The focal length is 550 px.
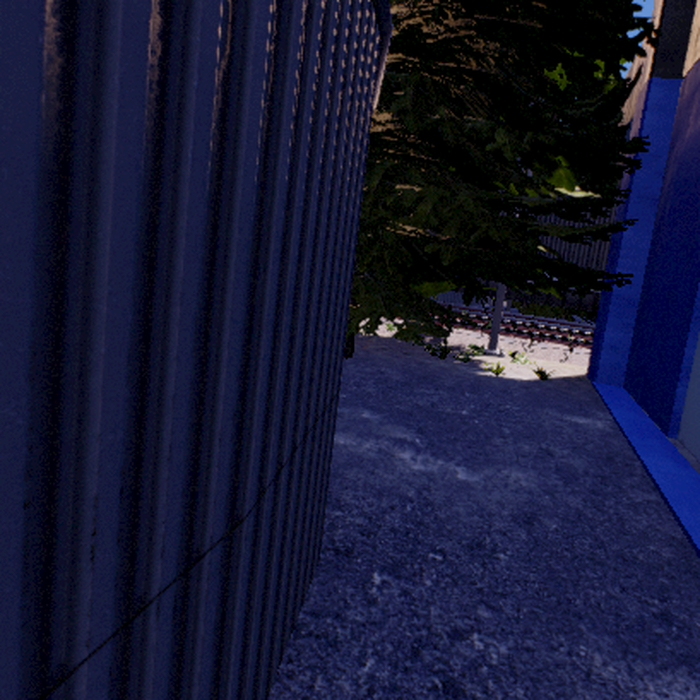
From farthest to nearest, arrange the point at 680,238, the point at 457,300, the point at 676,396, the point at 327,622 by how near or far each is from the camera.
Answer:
the point at 457,300, the point at 680,238, the point at 676,396, the point at 327,622

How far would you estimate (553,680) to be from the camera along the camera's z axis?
7.52ft

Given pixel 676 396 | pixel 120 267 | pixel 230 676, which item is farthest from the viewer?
pixel 676 396

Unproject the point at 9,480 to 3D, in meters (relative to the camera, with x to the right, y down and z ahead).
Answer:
(-0.43, 0.17, 0.78)

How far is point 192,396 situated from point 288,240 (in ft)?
1.81

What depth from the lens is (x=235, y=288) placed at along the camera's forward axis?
124cm

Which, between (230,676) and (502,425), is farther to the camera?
(502,425)

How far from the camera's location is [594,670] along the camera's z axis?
2.36 metres

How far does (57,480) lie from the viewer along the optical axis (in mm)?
855

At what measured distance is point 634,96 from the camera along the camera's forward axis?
69.3ft

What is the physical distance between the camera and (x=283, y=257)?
1.49 metres

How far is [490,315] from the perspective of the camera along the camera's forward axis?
54.6 feet

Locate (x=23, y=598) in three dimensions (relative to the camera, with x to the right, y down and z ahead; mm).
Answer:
(-445, 343, 835)

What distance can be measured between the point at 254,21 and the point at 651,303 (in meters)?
8.16

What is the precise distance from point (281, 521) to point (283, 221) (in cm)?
105

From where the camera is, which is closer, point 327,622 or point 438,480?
point 327,622

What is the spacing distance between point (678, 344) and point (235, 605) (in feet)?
20.7

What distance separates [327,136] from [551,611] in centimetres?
254

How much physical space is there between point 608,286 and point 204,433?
8.47 metres

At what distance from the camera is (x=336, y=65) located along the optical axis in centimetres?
178

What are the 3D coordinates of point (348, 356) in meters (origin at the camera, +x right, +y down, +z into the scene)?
(0.03, 0.10, 8.92)

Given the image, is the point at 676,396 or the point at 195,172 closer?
the point at 195,172

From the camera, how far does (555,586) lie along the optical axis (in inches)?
118
